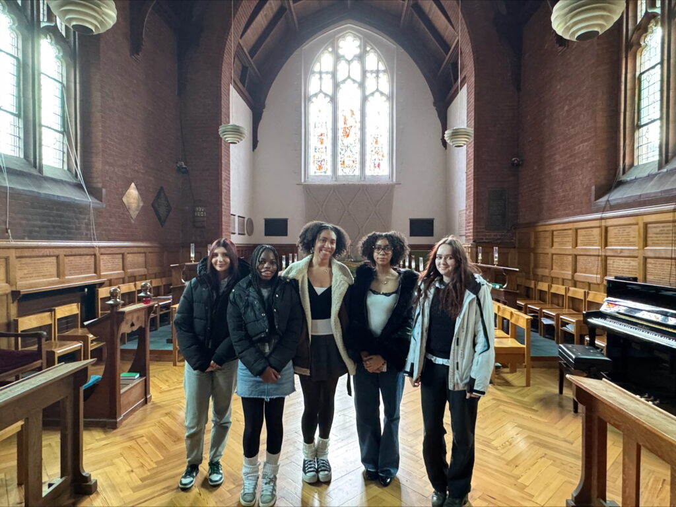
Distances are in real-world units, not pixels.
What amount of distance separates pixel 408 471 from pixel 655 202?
4.31 metres

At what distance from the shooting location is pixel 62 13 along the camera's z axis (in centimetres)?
280

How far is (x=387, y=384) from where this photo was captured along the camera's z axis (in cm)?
202

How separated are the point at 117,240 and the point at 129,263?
1.35 feet

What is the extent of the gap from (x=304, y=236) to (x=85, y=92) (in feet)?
17.1

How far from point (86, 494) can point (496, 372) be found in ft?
12.1

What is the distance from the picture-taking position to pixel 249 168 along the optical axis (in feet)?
32.0

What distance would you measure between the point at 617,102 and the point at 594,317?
3.74 m

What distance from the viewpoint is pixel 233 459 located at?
2.38 metres

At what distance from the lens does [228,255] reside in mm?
2035

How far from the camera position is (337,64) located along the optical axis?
10219 millimetres

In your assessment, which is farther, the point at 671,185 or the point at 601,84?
the point at 601,84

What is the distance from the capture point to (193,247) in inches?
227

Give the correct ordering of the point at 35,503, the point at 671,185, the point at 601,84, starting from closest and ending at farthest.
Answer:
the point at 35,503, the point at 671,185, the point at 601,84

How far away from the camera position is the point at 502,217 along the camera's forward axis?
7125mm

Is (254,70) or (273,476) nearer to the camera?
(273,476)

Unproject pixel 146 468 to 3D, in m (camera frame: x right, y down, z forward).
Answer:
(-1.22, 1.37, 2.28)

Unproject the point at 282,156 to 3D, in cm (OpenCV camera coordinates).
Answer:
(-157, -275, 1015)

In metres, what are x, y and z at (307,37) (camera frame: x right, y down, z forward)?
(-0.84, -6.02, 9.92)

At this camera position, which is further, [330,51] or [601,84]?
[330,51]

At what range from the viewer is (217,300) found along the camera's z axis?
2010mm

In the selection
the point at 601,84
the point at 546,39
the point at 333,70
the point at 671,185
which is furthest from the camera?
the point at 333,70

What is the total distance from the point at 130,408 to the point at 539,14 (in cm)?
848
